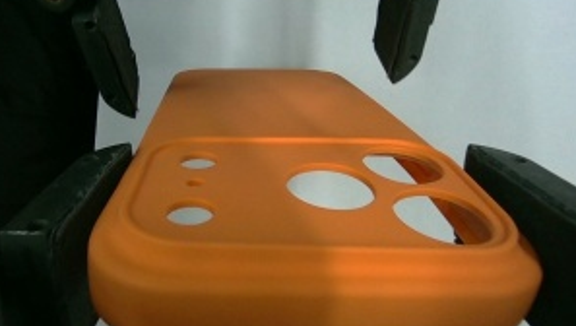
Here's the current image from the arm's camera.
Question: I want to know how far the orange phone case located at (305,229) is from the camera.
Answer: approximately 6.4 centimetres

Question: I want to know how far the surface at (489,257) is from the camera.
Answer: approximately 6.6 centimetres

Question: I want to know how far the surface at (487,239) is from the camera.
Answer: approximately 7.3 centimetres

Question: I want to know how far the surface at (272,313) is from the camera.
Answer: approximately 5.8 centimetres

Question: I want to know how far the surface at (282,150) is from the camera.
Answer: approximately 8.9 centimetres

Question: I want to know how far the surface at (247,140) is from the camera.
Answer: approximately 9.2 centimetres

